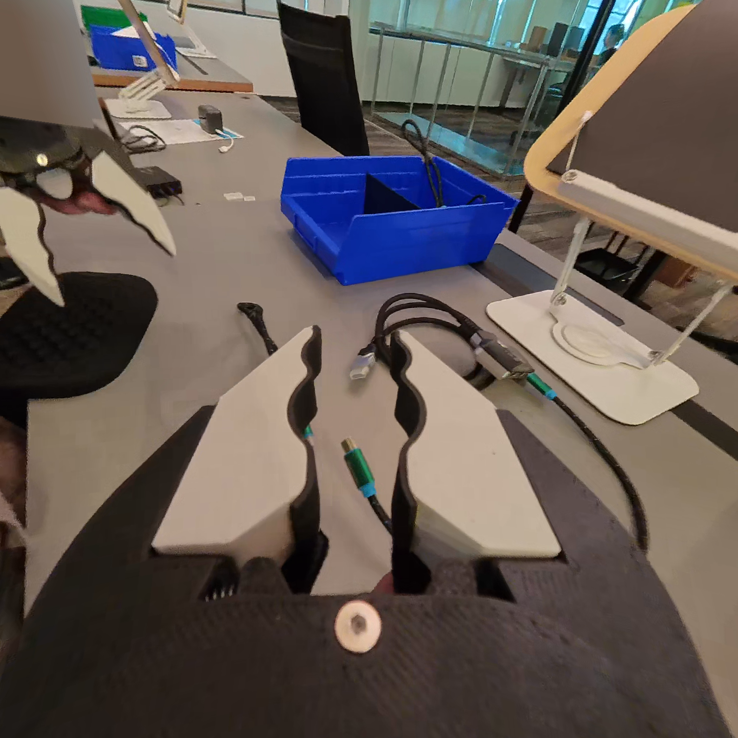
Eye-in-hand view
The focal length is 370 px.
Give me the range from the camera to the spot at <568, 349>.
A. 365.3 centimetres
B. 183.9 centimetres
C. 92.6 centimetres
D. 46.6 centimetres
D
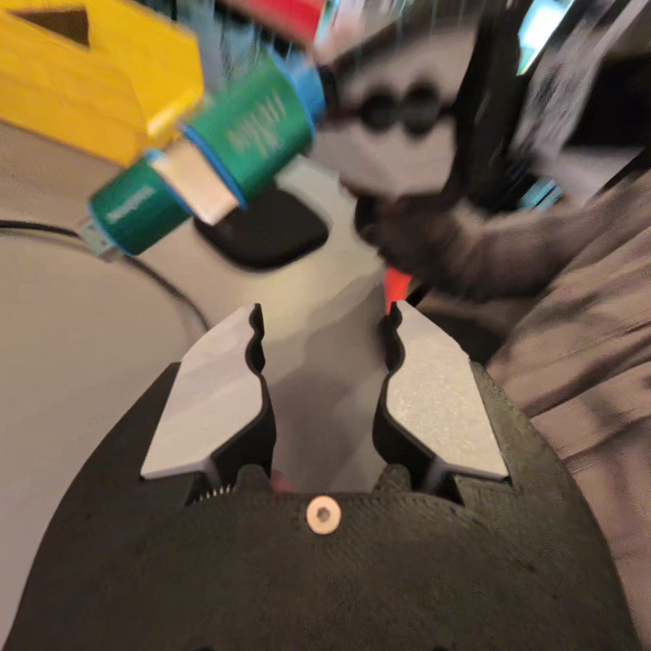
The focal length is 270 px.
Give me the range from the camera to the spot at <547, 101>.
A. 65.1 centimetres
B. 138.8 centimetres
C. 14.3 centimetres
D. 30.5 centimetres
C
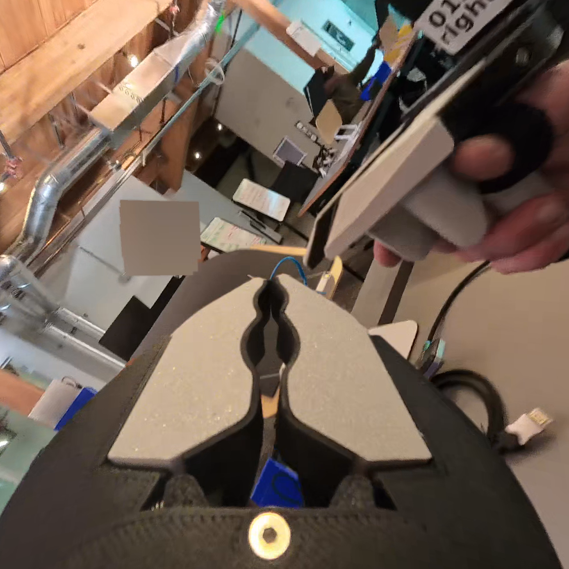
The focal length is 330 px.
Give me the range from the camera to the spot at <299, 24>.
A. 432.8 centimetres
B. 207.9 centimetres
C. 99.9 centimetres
A
